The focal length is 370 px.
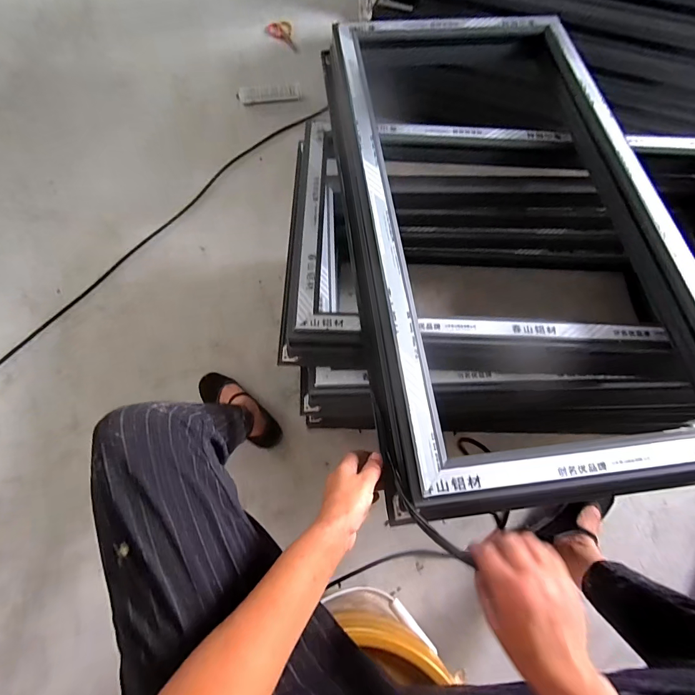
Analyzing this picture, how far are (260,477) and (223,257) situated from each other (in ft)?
2.053

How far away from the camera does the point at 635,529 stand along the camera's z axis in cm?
86.1

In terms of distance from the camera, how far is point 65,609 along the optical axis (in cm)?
76.0

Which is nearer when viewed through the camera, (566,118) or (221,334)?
(566,118)

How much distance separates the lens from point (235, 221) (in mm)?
1170

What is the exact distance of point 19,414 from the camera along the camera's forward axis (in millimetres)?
913

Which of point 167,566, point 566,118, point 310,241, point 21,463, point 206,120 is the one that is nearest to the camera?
point 167,566

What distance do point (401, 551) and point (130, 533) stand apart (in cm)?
62.1

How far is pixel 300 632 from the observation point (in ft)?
1.109

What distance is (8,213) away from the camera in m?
1.105

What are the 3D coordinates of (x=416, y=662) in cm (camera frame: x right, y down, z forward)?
(8.5, 38.7, 45.8)

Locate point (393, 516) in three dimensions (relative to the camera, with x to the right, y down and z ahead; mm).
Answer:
(60, 221, 490)

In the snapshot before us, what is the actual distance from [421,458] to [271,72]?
152.6 centimetres

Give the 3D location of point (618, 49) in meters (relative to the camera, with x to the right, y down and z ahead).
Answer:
(0.774, -0.853, 1.073)

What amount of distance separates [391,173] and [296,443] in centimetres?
69.3

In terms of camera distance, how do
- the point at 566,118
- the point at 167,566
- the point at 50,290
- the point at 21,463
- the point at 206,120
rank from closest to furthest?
the point at 167,566, the point at 566,118, the point at 21,463, the point at 50,290, the point at 206,120

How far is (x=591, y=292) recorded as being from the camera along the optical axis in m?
1.043

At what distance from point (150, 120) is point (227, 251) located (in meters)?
0.682

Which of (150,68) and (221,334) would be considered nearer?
(221,334)

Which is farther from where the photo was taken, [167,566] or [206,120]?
[206,120]

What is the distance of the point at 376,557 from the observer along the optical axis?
816 millimetres

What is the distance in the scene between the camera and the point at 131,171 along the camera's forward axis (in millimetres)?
1206

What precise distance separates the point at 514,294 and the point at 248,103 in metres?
1.122
